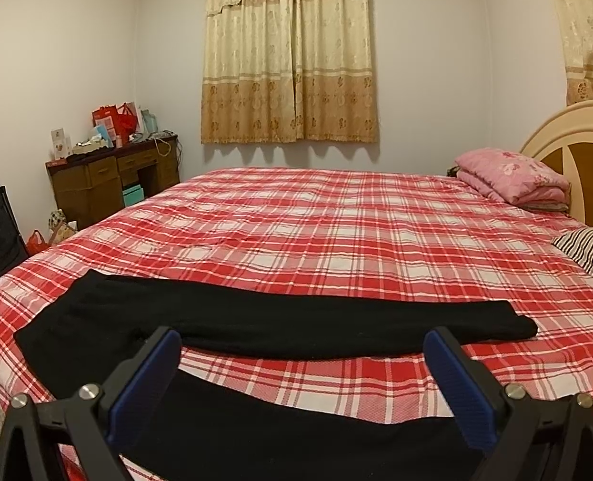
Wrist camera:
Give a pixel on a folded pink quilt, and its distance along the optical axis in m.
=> 512,176, 0.92 m
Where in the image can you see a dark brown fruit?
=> I don't see a dark brown fruit.
